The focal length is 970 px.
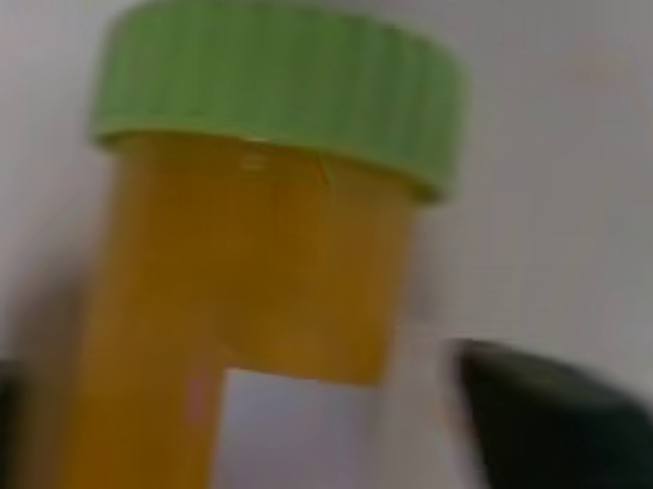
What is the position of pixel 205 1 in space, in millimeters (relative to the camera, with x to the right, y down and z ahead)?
(-11, -21, 84)

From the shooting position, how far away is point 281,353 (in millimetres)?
86

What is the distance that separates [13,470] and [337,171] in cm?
4.8

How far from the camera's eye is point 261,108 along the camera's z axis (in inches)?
3.28

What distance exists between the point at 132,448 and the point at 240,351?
1.3 cm

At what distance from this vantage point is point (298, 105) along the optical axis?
0.276ft

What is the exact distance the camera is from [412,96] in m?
0.090

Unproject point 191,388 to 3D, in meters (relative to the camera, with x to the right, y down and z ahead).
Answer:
(-0.012, 0.013, 0.084)

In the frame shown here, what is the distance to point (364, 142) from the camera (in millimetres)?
86

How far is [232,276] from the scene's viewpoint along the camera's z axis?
3.34 inches

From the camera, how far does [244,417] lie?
0.279ft

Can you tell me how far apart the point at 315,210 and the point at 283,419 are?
0.74 inches

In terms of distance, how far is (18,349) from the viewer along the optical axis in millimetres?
107

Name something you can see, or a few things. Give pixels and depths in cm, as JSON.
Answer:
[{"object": "yellow tube", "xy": [198, 451], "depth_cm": 8.4}]
